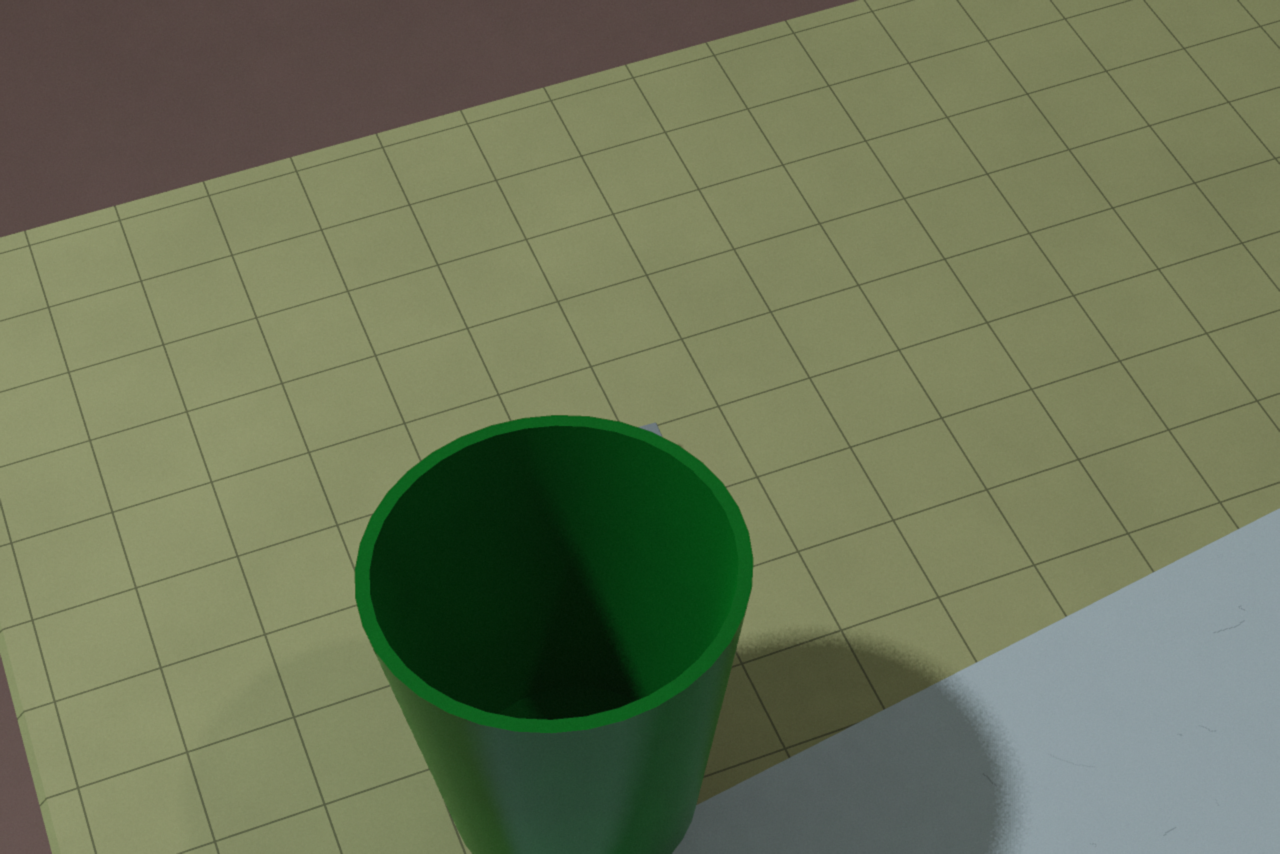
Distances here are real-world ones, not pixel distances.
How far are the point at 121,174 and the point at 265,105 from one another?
0.123 m

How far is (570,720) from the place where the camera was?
1.488 feet

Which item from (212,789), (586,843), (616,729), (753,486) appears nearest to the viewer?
(616,729)

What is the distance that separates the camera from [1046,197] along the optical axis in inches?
26.03

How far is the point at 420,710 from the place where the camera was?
46.6 centimetres

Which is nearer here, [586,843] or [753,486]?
[586,843]

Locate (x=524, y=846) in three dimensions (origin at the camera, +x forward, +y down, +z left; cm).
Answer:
(50.1, 8.7, 2.4)

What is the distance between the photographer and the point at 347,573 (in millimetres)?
583

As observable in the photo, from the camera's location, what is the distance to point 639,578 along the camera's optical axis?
524 mm

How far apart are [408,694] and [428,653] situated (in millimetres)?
51

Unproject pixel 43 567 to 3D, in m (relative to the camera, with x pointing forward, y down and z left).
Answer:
(0.587, 0.034, 0.146)

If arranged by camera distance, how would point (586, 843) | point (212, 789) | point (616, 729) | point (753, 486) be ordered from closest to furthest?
point (616, 729) → point (586, 843) → point (212, 789) → point (753, 486)

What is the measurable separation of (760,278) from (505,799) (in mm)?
207

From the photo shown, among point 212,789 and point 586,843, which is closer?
point 586,843

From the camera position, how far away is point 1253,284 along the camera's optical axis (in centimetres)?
63.7

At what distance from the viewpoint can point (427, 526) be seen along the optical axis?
0.502 m

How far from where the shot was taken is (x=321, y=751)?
0.550 metres

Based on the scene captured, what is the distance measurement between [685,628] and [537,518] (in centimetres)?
4.0

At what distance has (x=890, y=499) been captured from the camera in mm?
593

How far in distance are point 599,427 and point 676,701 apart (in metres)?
0.069

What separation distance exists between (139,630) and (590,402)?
5.02 inches

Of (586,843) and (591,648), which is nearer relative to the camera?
(586,843)

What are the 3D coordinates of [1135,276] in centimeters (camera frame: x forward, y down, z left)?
(64.1, -4.0, -13.2)
